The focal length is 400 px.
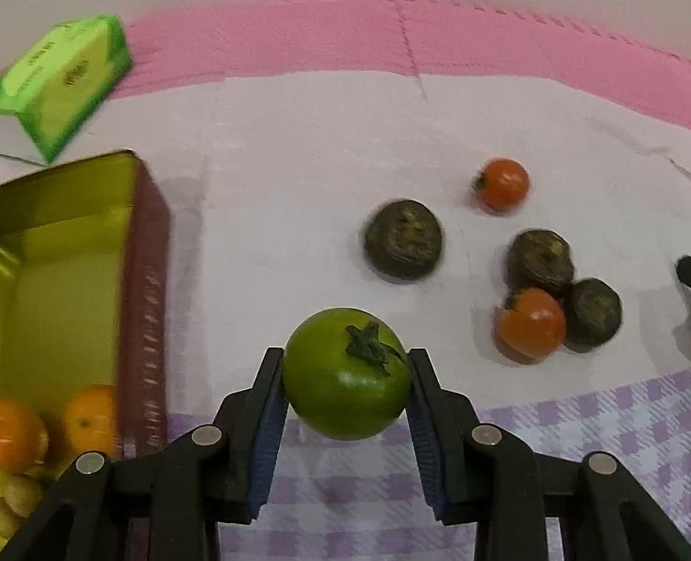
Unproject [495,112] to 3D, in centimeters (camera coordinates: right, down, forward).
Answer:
(11.1, -12.3, 26.3)

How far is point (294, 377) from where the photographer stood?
0.336 feet

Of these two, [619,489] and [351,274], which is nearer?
[619,489]

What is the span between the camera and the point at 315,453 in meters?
0.166

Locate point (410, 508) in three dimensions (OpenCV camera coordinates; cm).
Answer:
(2.8, 10.2, 15.5)

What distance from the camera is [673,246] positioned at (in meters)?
0.213

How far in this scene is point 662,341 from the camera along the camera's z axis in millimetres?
186

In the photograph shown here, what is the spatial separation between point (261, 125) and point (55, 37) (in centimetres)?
22.3

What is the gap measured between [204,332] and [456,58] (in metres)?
0.290

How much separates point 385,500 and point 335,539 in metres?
0.028

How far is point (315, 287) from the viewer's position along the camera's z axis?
0.662 ft

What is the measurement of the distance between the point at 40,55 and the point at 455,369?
380mm

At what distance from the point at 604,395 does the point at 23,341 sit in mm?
333

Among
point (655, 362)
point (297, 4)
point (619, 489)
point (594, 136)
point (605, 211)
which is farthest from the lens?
point (297, 4)

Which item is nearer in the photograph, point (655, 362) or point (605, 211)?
point (655, 362)

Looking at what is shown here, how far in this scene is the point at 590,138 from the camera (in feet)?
0.833

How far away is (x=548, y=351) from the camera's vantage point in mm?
170

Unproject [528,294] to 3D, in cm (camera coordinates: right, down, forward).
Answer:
(8.6, 0.7, 17.4)

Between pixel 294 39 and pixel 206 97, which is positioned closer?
pixel 206 97

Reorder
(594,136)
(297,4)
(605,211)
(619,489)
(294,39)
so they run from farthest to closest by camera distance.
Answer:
1. (297,4)
2. (294,39)
3. (594,136)
4. (605,211)
5. (619,489)

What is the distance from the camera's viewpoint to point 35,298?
0.193 m

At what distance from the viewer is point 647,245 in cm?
21.4

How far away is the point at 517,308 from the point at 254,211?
0.494 ft
